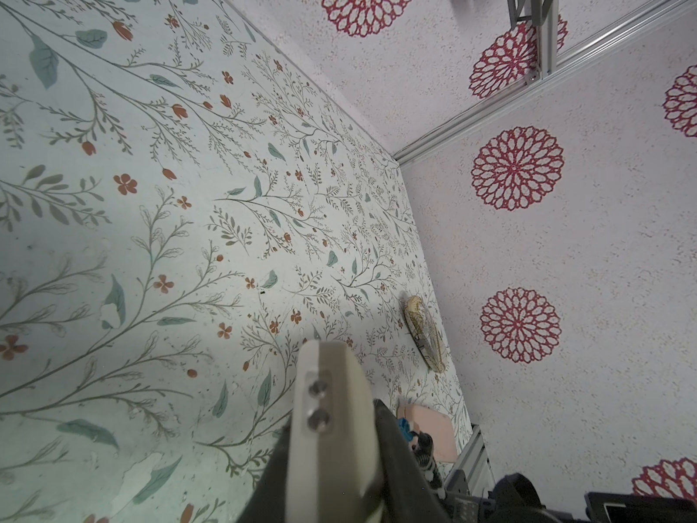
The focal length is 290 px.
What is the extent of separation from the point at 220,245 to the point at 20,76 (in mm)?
168

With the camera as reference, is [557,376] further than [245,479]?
Yes

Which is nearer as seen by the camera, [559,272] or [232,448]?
[232,448]

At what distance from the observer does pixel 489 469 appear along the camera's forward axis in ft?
2.364

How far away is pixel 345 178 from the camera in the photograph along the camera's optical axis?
55.3 centimetres

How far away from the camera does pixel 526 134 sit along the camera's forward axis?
76.2 cm

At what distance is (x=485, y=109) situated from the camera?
2.629 feet

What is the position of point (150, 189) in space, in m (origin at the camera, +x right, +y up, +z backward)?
(-0.167, 0.057, -0.243)

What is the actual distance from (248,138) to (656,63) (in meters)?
0.868

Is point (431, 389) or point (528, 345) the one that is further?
point (528, 345)

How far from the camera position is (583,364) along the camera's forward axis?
65.7 centimetres

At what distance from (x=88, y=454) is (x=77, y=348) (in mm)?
58

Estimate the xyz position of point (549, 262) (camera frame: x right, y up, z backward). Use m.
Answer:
(0.480, -0.002, -0.710)

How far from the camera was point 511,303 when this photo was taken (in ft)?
2.444

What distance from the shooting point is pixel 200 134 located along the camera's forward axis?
302 mm

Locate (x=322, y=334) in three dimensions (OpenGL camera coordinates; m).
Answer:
(-0.034, -0.086, -0.365)

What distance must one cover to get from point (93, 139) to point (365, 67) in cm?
56.2

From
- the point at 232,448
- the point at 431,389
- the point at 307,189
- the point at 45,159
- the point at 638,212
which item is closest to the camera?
the point at 45,159

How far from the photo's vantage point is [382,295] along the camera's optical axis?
534 millimetres

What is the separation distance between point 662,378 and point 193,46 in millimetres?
948

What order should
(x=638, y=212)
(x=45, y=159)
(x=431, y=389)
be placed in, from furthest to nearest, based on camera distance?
1. (x=638, y=212)
2. (x=431, y=389)
3. (x=45, y=159)

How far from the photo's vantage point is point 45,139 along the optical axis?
0.193 m

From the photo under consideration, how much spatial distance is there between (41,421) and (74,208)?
12.4 centimetres
